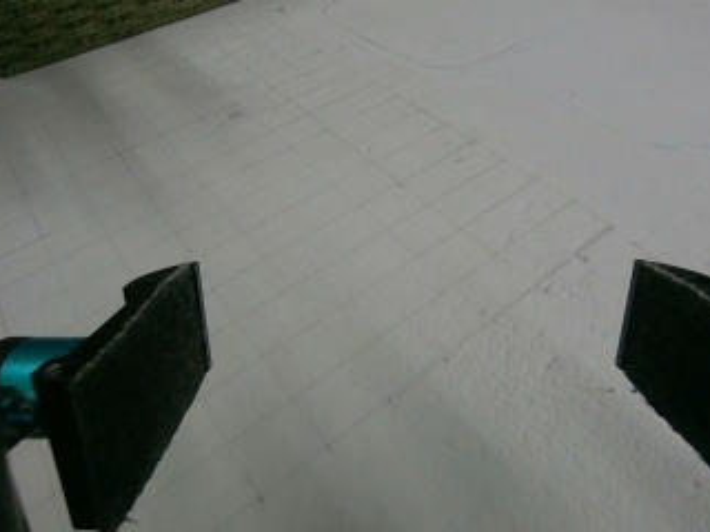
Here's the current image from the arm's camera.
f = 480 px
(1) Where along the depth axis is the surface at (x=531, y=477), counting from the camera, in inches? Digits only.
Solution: 5.3
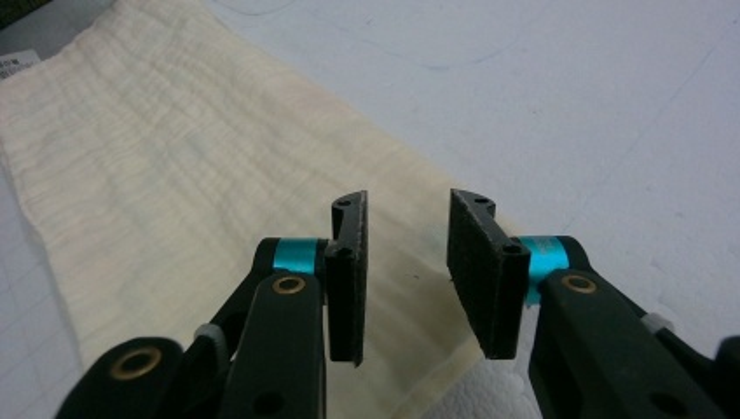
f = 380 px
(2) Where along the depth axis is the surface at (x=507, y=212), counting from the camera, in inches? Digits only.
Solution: 5.4
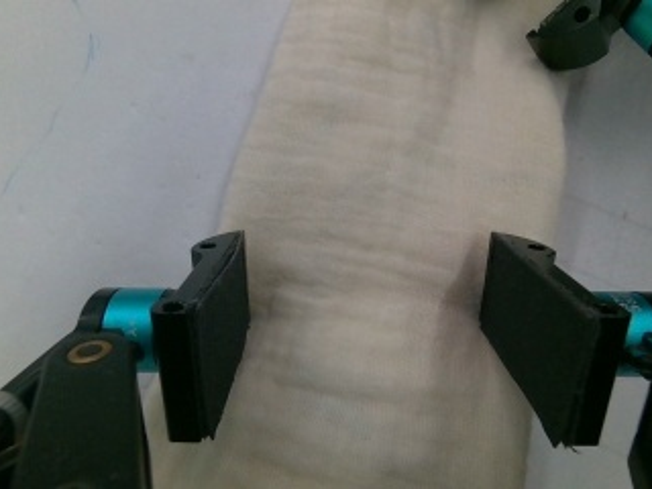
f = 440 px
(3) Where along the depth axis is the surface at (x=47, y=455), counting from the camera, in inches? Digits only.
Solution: 1.9
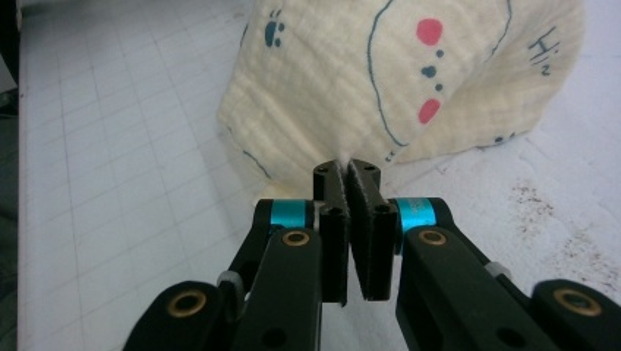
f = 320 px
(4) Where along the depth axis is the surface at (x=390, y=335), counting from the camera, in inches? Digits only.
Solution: 4.5
